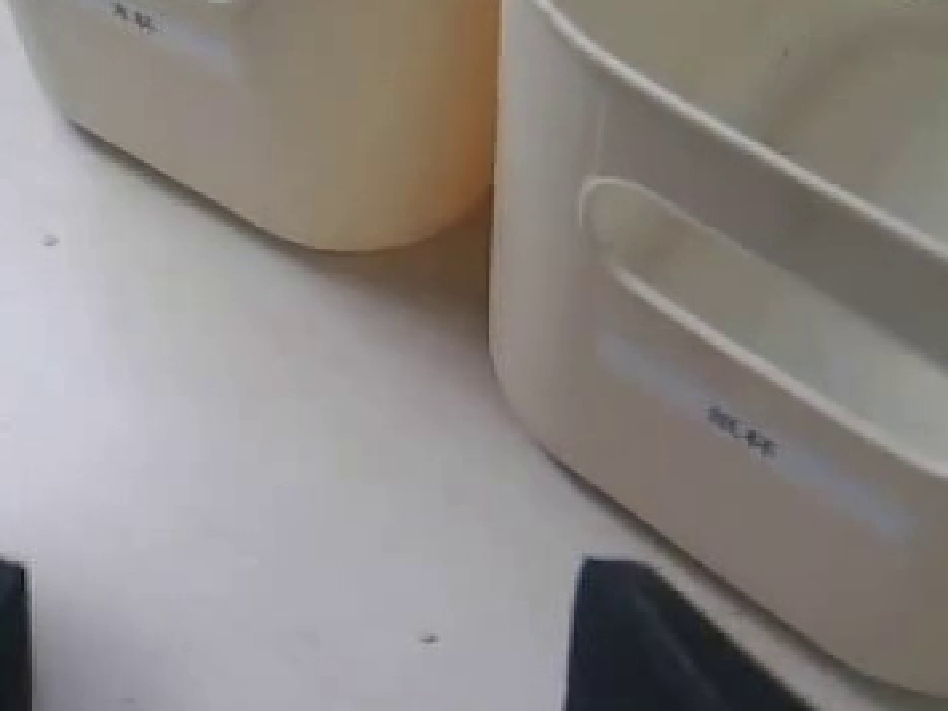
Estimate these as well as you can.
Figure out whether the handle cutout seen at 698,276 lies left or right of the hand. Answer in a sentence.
To line up with the handle cutout seen at 698,276, the gripper must shift right.
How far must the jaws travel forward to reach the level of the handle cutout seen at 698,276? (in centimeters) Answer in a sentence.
The fingertips would draw level with the handle cutout seen at 698,276 after a forward move of 23.5 cm.
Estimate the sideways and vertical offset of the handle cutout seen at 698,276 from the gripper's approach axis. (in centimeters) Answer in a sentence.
To center the handle cutout seen at 698,276 on the tool axis, the gripper moves 10.8 cm right and 4.7 cm down.
